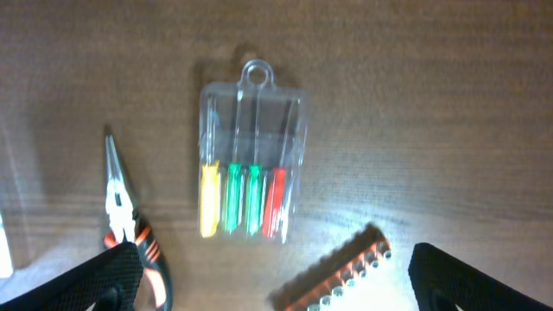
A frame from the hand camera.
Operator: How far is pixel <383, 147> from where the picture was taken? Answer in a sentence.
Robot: The camera depth at pixel <383, 147> is 21.6 centimeters.
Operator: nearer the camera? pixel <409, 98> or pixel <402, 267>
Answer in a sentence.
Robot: Looking at pixel <409, 98> and pixel <402, 267>, what sits nearer the lens is pixel <409, 98>.
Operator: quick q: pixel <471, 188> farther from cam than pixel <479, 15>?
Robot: Yes.
